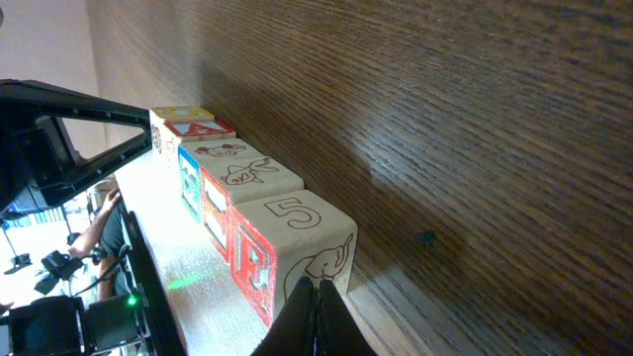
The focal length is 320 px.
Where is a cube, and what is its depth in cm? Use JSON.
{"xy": [293, 233], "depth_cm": 9.3}
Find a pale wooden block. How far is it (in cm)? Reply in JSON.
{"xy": [240, 181], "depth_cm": 11.7}
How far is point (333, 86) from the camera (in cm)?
10.2
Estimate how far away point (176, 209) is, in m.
0.303
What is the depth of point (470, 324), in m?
0.076
